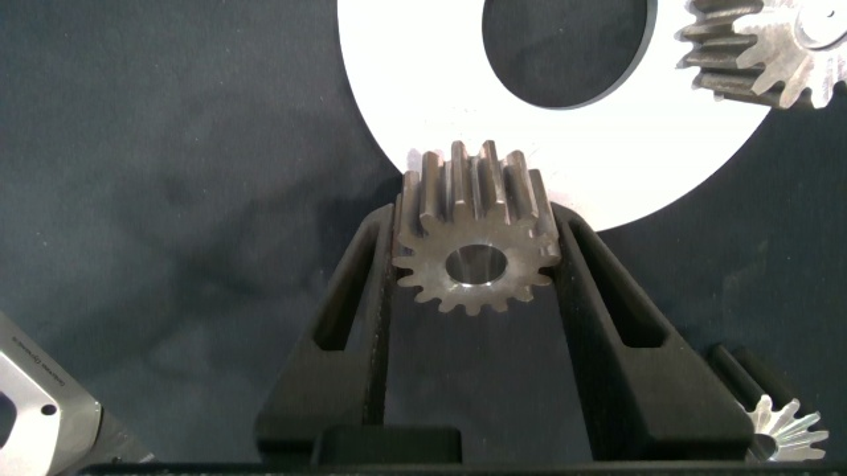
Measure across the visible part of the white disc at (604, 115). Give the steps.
Real size ≈ 12.5 cm
Endpoints: (363, 115), (765, 115)
Size in pixels = 765 - 363 = 402 px
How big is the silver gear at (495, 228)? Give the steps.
Real size ≈ 3.7 cm
Endpoints: (396, 228), (555, 228)
Size in pixels = 555 - 396 = 159 px
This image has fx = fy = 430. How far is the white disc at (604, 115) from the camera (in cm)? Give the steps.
Distance = focal length · real size / size in pixels = 430 · 12.5 / 402 = 13.4 cm
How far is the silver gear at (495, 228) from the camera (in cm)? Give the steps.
Distance = focal length · real size / size in pixels = 430 · 3.7 / 159 = 10.0 cm
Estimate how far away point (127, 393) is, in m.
0.206
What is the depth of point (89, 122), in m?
0.155
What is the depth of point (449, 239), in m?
0.099
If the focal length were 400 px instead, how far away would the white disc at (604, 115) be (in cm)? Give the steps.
Distance = focal length · real size / size in pixels = 400 · 12.5 / 402 = 12.4 cm
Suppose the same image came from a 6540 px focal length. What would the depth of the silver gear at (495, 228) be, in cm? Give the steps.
Distance = focal length · real size / size in pixels = 6540 · 3.7 / 159 = 152.2 cm
